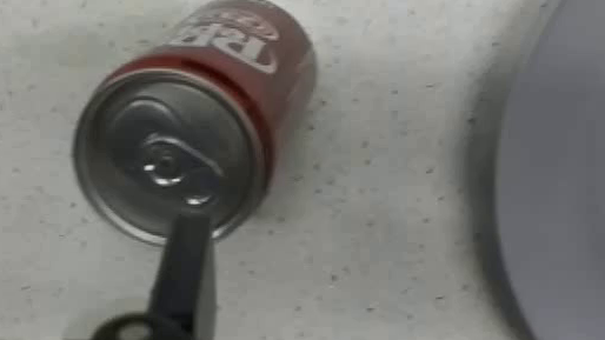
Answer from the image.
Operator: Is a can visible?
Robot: yes
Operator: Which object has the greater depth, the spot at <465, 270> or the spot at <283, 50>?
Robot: spot at <465, 270>
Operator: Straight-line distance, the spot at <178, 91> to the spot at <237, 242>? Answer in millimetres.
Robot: 143
